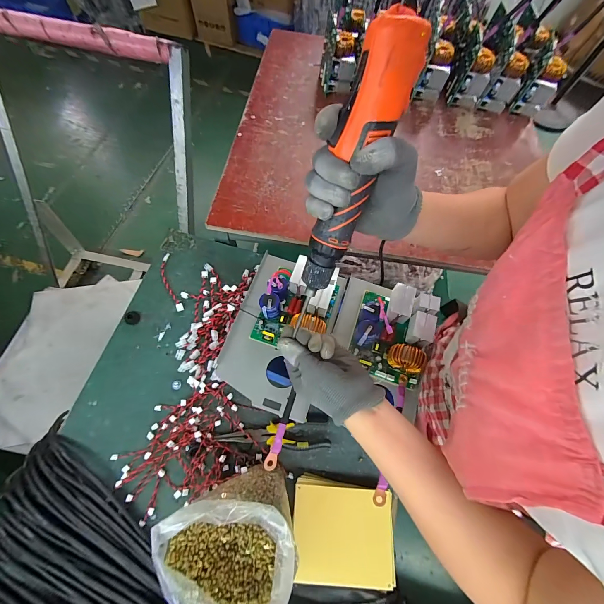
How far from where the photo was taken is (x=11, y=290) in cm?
136.7

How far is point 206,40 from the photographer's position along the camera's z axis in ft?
6.925

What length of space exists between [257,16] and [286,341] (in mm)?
2505

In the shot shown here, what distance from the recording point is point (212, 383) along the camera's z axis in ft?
1.837

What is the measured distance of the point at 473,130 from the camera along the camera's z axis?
802mm

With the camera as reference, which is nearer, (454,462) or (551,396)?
(551,396)

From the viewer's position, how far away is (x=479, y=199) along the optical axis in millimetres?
341

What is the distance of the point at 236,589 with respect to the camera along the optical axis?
37.4 centimetres

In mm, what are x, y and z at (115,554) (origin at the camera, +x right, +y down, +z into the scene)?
(-284, 385, 446)

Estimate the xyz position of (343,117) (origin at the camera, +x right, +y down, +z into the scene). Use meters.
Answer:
(0.034, -0.150, 0.239)

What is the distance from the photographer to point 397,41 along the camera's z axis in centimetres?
20.7

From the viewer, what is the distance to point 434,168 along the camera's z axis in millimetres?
743

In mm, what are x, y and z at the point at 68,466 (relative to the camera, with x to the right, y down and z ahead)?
(-381, 269, 479)

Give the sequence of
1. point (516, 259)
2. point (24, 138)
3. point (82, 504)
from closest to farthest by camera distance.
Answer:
point (516, 259), point (82, 504), point (24, 138)

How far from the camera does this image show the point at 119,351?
0.574 metres

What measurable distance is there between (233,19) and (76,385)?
2.410 metres

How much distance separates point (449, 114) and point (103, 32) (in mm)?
975

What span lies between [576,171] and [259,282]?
0.445 metres

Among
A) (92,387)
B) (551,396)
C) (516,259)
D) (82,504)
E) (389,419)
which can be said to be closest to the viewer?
(551,396)

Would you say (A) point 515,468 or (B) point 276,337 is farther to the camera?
(B) point 276,337

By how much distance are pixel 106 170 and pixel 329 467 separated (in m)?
2.021

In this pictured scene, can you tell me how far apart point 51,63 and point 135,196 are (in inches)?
47.12

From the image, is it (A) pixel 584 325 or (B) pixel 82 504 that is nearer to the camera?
(A) pixel 584 325
